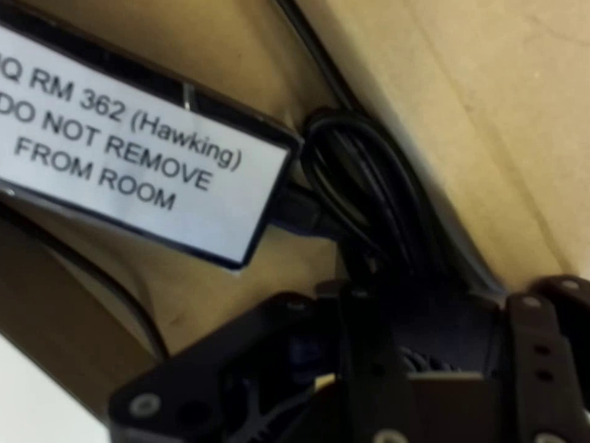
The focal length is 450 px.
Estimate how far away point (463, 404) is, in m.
0.086
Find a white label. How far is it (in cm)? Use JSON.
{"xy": [8, 109], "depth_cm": 12.0}
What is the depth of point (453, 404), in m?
0.088
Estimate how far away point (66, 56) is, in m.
0.117
